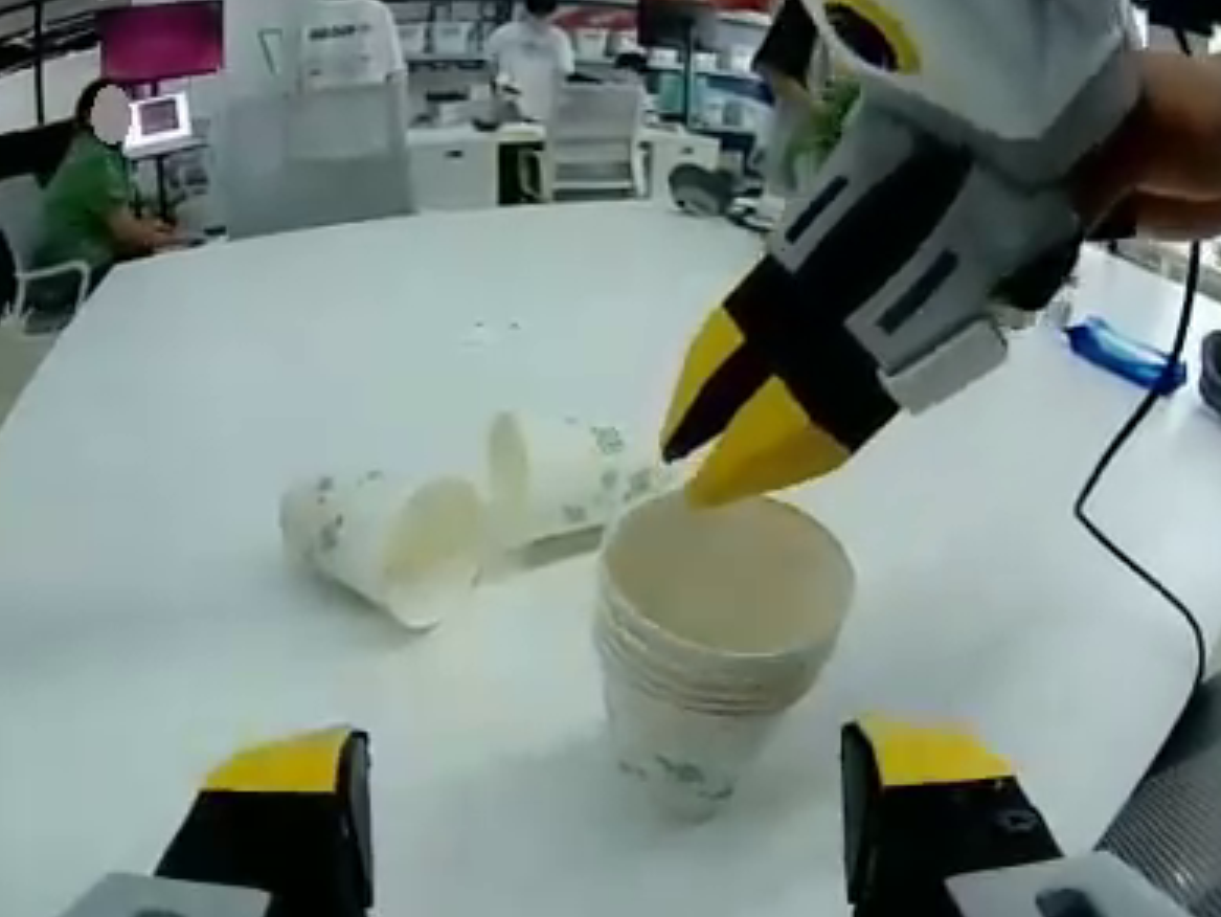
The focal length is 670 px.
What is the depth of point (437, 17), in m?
4.237
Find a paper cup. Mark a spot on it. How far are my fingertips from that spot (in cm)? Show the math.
Where the fingertips would meet: at (587, 686), depth: about 12.4 cm
Paper cup: at (390, 538), depth: about 27.3 cm
Forward = object depth - fingertip depth = 27.3 - 12.4 = 14.9 cm
Right of the fingertips: about -8.7 cm
Down from the fingertips: about -0.4 cm
Straight-line distance = sqrt(forward^2 + right^2 + down^2) = sqrt(14.9^2 + (-8.7)^2 + (-0.4)^2) = 17.3 cm
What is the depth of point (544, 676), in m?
0.276
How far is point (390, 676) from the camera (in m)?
0.269
